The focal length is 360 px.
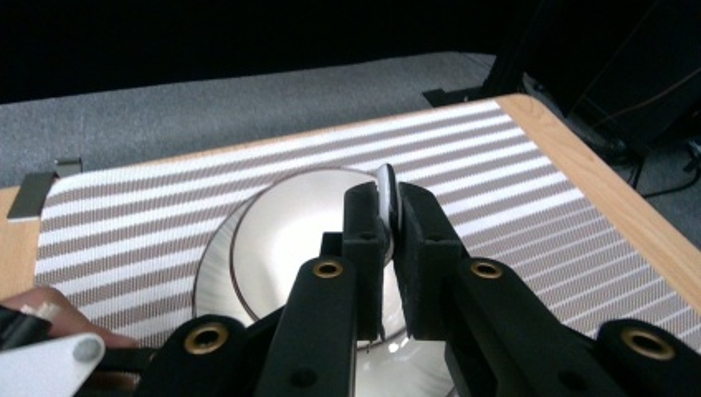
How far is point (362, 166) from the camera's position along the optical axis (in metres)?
0.338

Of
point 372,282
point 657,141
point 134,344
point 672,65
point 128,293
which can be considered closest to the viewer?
point 372,282

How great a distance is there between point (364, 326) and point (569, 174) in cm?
35.6

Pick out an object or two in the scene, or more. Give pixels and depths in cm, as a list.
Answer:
- worktop (653, 224): 32.6 cm
- striped mat (151, 217): 28.2 cm
- white bowl (283, 240): 23.3 cm

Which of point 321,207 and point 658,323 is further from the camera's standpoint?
point 658,323

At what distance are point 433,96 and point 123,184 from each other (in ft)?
4.538

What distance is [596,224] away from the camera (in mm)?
320

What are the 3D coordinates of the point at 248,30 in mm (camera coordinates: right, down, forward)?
(-312, -524, 1113)

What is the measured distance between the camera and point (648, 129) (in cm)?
116.2

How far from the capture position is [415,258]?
79mm

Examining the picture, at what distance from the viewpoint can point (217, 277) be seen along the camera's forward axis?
0.230 meters

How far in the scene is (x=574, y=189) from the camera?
34.5 centimetres

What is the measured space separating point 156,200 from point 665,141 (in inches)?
65.65

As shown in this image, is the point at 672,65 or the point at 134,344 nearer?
the point at 134,344

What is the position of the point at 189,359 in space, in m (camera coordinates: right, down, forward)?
(-0.024, 0.024, 0.053)

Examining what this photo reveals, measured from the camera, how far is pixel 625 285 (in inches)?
11.16

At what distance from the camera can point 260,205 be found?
0.705 ft

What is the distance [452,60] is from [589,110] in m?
0.694
